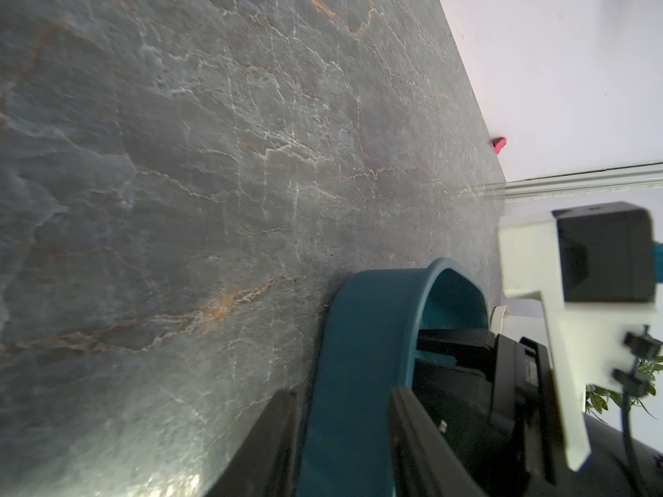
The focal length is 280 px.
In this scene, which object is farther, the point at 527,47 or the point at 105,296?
the point at 527,47

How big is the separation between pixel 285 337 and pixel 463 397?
0.089 metres

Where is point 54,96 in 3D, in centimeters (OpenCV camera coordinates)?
(-8.2, -4.2, 8.5)

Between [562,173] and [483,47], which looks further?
[562,173]

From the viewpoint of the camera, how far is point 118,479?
0.097 meters

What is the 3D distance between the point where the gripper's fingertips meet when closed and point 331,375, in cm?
5.6

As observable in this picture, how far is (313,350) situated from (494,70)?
0.485 m

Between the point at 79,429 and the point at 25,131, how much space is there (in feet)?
0.277

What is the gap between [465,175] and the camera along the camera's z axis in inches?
15.89

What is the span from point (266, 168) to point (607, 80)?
1.868ft

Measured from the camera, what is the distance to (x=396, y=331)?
0.426 ft

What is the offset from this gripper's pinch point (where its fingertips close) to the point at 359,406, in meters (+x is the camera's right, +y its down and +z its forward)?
(0.011, 0.020, 0.036)

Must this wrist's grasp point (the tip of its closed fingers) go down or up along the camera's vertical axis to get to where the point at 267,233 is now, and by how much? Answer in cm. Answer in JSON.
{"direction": "up", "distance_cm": 5.7}

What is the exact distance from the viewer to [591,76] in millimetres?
413

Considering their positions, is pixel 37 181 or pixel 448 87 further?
pixel 448 87

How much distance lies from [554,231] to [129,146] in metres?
0.150

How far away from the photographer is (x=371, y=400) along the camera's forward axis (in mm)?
129

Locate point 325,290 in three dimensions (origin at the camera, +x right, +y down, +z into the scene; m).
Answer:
(-0.003, 0.025, 0.176)

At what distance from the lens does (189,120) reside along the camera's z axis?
0.113m

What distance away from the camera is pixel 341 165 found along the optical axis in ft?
0.611

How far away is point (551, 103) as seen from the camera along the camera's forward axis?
0.467 metres

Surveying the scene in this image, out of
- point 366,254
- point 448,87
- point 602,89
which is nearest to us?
point 366,254

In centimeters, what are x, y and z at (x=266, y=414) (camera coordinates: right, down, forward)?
(-1.9, 4.5, 8.2)

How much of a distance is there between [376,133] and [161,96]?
0.504 feet

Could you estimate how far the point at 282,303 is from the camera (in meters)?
0.149

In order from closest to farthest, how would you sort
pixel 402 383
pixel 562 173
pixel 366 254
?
pixel 402 383, pixel 366 254, pixel 562 173

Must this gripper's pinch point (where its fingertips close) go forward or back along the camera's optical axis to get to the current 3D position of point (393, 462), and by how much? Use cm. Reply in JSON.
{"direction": "back", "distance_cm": 1.7}
